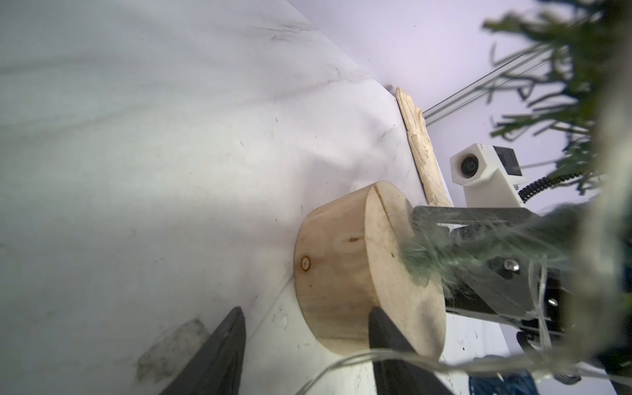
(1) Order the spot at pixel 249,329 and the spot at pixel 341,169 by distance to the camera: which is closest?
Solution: It looks like the spot at pixel 249,329 is nearer.
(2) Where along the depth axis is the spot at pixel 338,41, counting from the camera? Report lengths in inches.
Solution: Somewhere near 13.4 inches.
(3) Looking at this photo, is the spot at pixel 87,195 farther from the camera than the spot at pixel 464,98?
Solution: no
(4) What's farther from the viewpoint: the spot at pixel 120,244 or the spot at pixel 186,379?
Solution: My answer is the spot at pixel 120,244.
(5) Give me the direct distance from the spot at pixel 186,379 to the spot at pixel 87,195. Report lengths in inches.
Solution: Around 2.6 inches.
